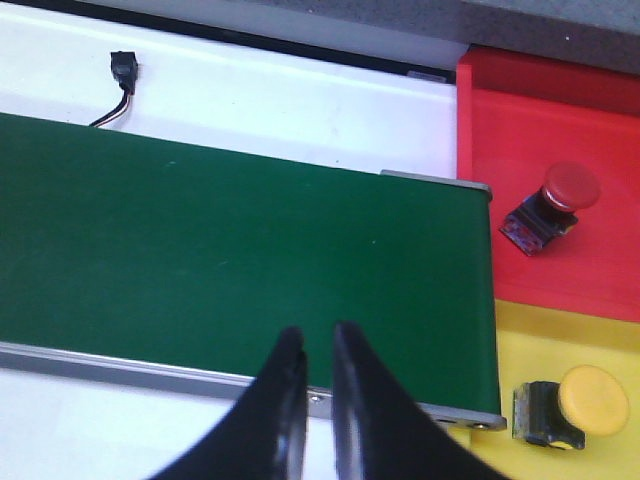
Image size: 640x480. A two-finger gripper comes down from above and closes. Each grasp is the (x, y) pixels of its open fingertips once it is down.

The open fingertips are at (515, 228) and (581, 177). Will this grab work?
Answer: Yes

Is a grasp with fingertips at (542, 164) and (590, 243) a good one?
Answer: Yes

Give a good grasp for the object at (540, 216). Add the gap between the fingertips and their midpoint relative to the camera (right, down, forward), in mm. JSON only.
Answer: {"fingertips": [[520, 179], [585, 231]], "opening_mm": 59, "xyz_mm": [174, -17, 368]}

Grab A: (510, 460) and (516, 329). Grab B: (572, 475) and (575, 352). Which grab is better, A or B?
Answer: B

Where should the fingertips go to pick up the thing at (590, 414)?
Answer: [[544, 359], [592, 461]]

